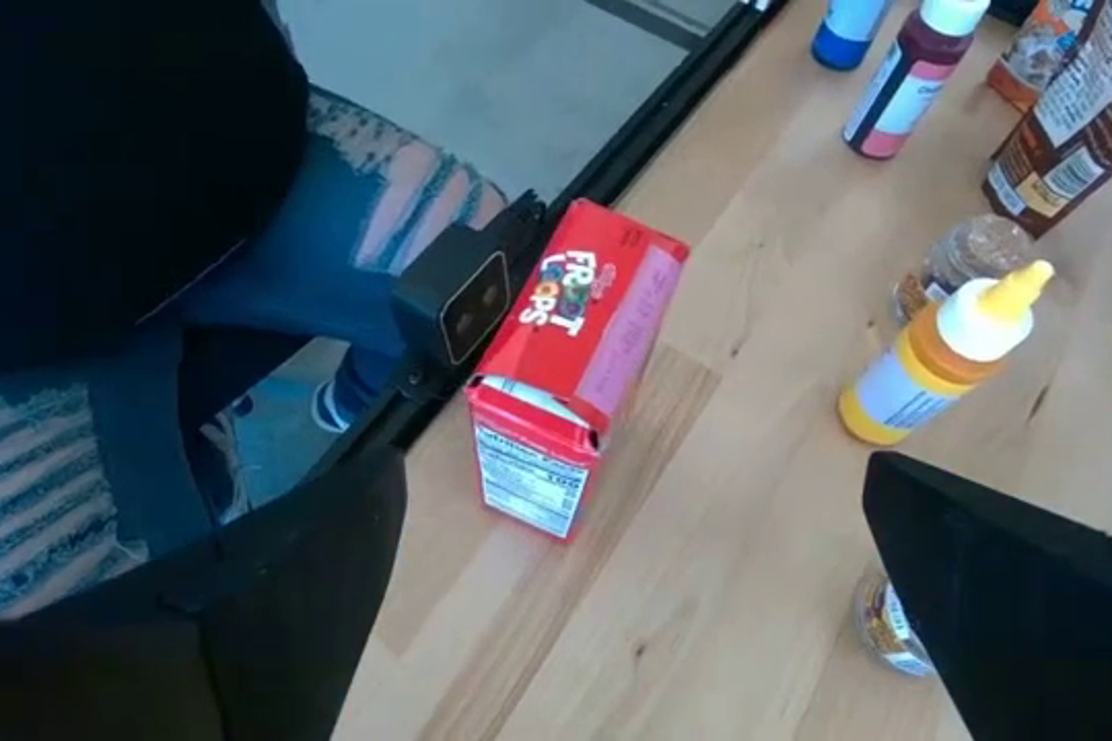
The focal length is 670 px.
* **estimated depth of the box @ [563, 363]:** 6.9 inches
* **width (the orange-and-white bottle @ [960, 336]):** 1.3 inches
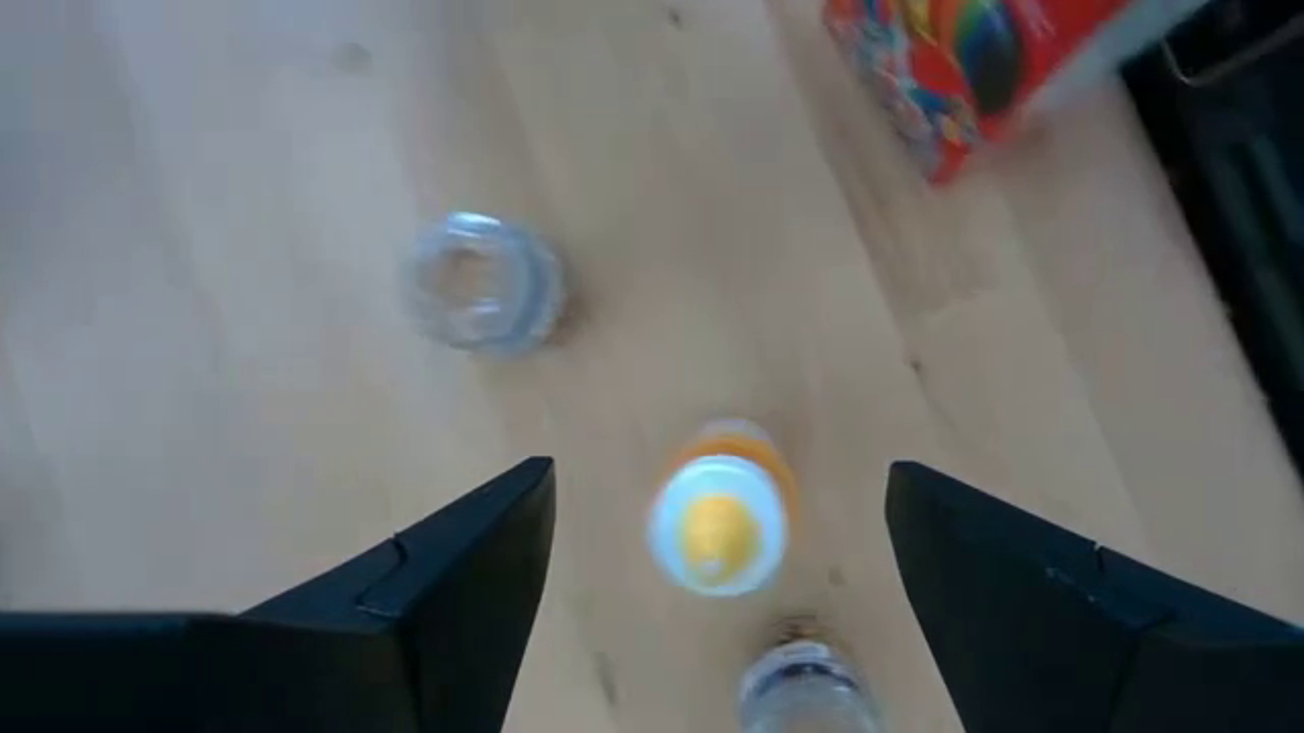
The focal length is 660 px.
* **estimated depth of the lid @ [718, 522]:** 5.0 inches
* **width (the small jar @ [481, 273]):** 1.8 inches
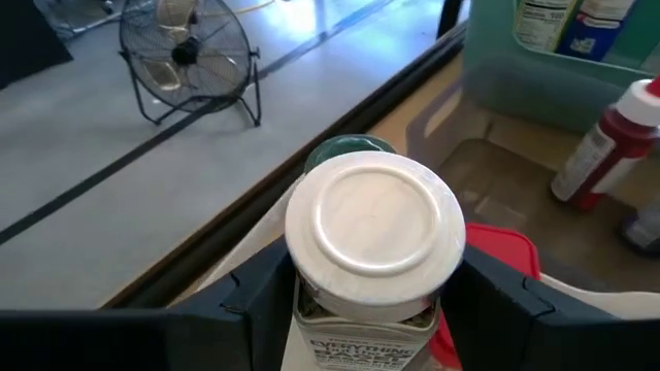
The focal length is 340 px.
* **estimated depth of the red lid @ [500, 242]:** 5.9 inches
* **width (the white cap @ [374, 228]):** 1.7 inches
